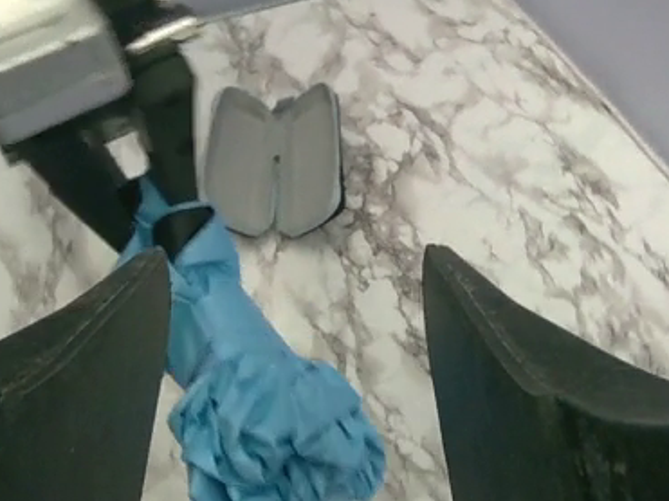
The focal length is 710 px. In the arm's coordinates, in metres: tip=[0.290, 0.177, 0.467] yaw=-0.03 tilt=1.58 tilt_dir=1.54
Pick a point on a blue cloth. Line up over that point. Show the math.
Blue cloth: pixel (280, 444)
Where the gripper would land: (310, 455)
Gap right in the image ≈ -0.009 m
Gap up in the image ≈ 0.002 m
Image right, in the arm's axes = (cos(yaw), sin(yaw)) = (cos(-0.03), sin(-0.03)) = (1.000, -0.030)
Image up, in the arm's axes = (-sin(yaw), cos(yaw)) = (0.030, 1.000)
Move = gap right * image right + gap up * image up = -0.009 * (1.000, -0.030) + 0.002 * (0.030, 1.000) = (-0.009, 0.002) m
Target = tip + move = (0.290, 0.177) + (-0.009, 0.002) = (0.281, 0.179) m
Length of the move = sqrt((-0.009)^2 + 0.002^2) = 0.009 m
Already lined up (within 0.02 m)? 0.009 < 0.02, so yes
